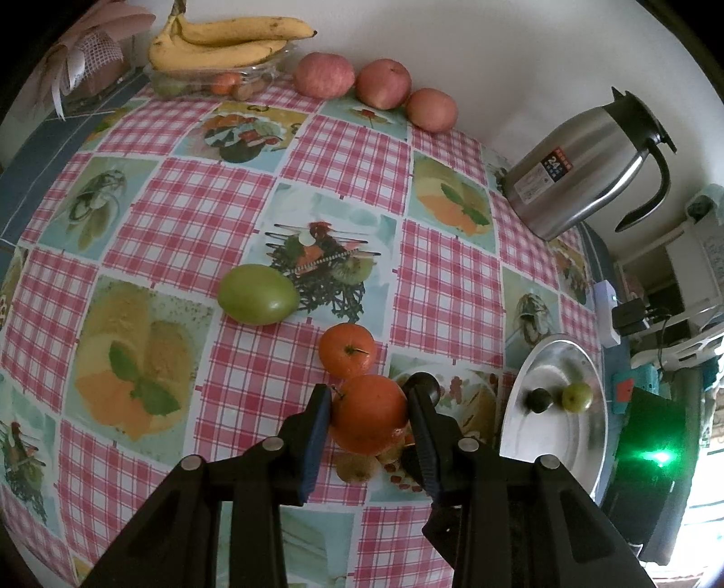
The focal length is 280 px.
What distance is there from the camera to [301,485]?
0.07 meters

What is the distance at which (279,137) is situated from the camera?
0.778ft

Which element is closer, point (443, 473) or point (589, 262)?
point (443, 473)

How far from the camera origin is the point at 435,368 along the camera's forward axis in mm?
222

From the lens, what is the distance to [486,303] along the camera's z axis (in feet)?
0.86

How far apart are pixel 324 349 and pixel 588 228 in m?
0.65

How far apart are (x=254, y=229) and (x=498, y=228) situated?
0.28 meters

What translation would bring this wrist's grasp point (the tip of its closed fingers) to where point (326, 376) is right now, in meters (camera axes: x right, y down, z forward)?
(-0.028, 0.006, 0.061)

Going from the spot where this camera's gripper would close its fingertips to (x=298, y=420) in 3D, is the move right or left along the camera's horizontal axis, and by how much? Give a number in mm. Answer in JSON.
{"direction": "left", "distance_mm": 24}

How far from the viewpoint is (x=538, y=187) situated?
0.969 feet

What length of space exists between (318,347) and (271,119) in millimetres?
262

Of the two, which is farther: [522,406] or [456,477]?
[522,406]

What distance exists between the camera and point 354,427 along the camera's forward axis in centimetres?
11.3

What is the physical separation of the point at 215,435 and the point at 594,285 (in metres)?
0.59

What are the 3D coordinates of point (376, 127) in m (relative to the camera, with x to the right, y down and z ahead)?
(0.012, -0.243, 0.293)

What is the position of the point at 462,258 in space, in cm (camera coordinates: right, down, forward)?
(9.9, -6.2, 27.1)

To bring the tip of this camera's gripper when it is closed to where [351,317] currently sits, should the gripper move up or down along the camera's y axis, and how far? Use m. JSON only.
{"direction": "up", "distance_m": 0.035}

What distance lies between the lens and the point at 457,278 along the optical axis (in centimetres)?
25.9

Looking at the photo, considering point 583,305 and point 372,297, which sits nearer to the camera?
point 372,297

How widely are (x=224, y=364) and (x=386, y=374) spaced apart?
11.8cm

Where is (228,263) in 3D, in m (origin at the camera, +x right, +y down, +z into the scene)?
(-0.104, -0.042, 0.189)

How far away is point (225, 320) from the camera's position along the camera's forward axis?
0.581 feet

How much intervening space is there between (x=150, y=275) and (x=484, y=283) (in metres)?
0.31

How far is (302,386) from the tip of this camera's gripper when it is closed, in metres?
0.07

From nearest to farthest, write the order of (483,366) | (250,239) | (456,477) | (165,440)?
(456,477)
(165,440)
(250,239)
(483,366)

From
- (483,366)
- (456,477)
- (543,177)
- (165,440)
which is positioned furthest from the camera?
(543,177)

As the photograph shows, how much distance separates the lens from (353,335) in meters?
0.18
